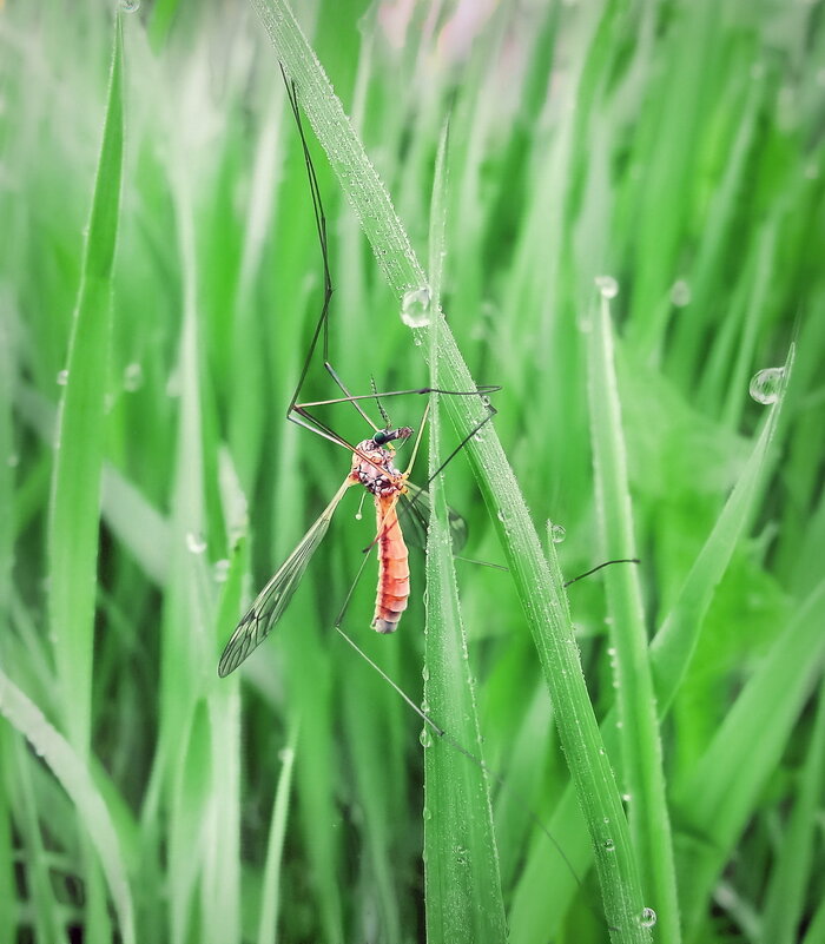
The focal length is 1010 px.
[request] what depth is the green grass blade at pixel x=631, y=638 at
Answer in mm. A rough figure will do.
[reply] About 84 millimetres
[request] How far from the camera would you say the crane fly at pixel x=360, y=473 is? Answer in mm. A rough figure will do.
[reply] About 88 millimetres
